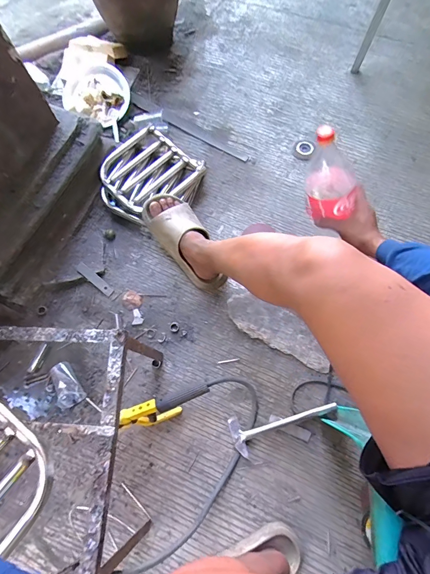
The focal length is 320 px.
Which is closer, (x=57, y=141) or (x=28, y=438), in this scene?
(x=28, y=438)

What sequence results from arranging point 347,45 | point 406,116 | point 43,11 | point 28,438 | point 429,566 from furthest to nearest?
point 43,11 > point 347,45 > point 406,116 > point 28,438 > point 429,566

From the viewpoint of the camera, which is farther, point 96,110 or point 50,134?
point 96,110

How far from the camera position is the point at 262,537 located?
669 mm

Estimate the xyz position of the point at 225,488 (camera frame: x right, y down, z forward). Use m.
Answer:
(0.023, 0.455, 0.722)

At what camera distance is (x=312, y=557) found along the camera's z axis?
67.7cm

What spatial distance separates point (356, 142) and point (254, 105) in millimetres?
352

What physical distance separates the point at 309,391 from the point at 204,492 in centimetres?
33.6

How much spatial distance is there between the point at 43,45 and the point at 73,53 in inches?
6.61

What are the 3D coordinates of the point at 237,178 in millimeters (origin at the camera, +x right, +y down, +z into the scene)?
(68, -334, 984)

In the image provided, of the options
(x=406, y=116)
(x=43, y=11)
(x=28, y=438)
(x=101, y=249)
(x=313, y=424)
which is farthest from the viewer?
(x=43, y=11)

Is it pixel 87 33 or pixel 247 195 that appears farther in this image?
pixel 87 33

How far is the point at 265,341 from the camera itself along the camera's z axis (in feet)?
2.693

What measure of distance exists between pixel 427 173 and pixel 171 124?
0.808m

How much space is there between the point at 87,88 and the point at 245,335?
0.952 meters

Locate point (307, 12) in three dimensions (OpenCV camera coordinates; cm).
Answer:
(34.5, -102.4, 119.7)

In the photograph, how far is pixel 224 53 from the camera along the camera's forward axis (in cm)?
114.9

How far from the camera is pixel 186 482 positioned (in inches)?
28.74

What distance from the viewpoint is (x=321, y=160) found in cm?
96.7

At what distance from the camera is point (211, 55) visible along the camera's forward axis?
115.4cm

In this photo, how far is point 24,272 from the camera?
83.3cm

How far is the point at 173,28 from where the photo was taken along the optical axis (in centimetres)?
116.9

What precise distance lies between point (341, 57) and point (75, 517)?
155.8cm
